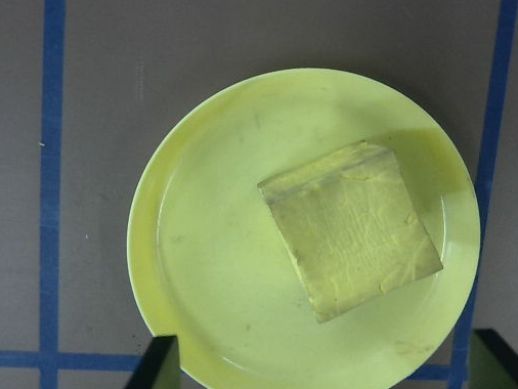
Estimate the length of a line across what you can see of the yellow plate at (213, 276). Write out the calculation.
True span: about 18.7 cm
Edge pixels: (128, 240), (478, 240)
Apparent span = 478 - 128 = 350 px
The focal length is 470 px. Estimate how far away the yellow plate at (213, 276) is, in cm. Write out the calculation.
Depth = focal length * true span / apparent span = 470 * 18.7 / 350 = 25.1 cm
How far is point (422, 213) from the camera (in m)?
0.263
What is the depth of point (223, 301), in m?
0.263
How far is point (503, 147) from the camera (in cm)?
26.7
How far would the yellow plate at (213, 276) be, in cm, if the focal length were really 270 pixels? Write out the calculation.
Depth = focal length * true span / apparent span = 270 * 18.7 / 350 = 14.4 cm
